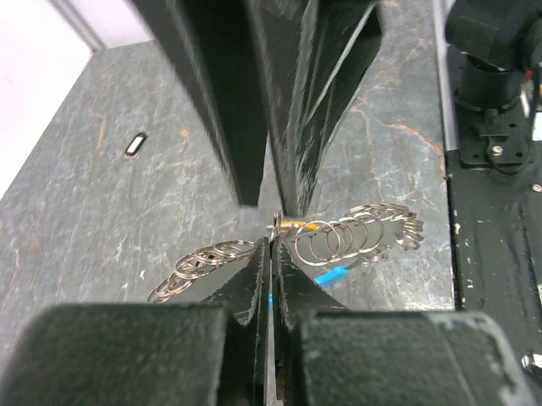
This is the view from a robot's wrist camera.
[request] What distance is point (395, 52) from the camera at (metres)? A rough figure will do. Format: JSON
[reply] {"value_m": 0.48}
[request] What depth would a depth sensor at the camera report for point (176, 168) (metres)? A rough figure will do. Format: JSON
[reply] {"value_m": 0.49}
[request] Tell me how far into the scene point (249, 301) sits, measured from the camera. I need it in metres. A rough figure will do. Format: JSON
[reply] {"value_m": 0.08}
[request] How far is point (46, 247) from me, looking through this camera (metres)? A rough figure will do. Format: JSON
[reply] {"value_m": 0.48}
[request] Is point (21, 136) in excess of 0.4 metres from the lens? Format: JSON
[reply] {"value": true}
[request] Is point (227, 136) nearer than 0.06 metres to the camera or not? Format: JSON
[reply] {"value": false}
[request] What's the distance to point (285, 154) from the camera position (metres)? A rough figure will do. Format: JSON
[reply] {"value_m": 0.11}
